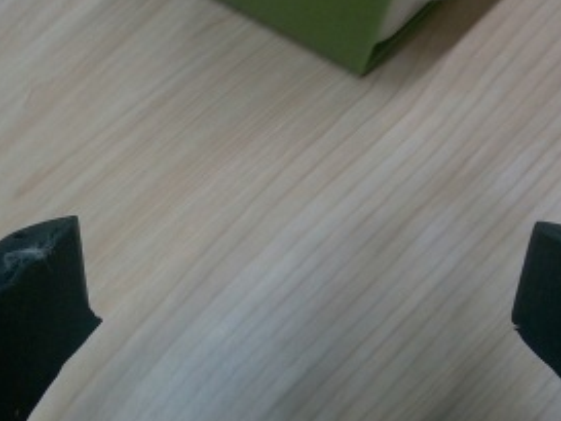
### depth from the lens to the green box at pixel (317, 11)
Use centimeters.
around 16.7 centimeters

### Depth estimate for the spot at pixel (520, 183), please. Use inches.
around 5.6 inches

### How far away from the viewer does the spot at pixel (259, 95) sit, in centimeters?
around 19.4 centimeters

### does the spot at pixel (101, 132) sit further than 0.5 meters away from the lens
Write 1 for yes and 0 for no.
0

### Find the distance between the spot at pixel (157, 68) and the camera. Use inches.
around 8.8 inches

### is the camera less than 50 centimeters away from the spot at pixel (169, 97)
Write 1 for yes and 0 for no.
1

